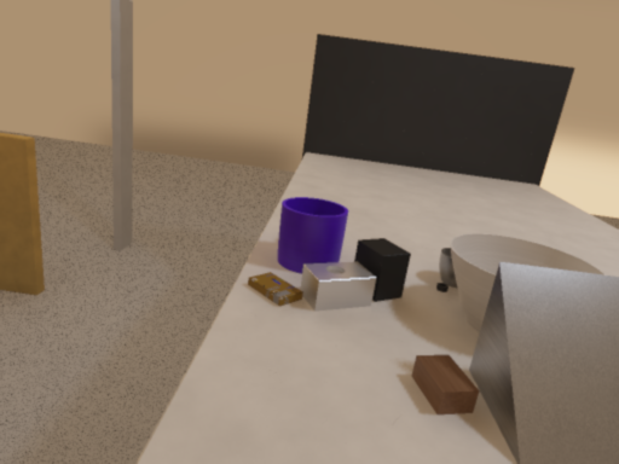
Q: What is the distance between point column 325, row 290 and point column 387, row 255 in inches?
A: 3
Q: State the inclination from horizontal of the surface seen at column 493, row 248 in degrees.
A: 70
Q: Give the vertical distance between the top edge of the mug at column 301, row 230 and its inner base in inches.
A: 3
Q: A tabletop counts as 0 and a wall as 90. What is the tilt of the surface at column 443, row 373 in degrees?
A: 0
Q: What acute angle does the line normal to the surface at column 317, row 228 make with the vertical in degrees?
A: 89
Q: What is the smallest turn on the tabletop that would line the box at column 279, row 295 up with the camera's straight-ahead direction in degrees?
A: 45
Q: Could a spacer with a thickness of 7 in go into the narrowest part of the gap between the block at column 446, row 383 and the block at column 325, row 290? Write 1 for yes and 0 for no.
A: 0
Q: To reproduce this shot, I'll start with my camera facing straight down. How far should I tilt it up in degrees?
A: 71
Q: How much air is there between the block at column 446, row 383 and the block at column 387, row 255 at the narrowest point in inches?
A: 5
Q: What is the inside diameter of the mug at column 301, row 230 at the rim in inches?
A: 3
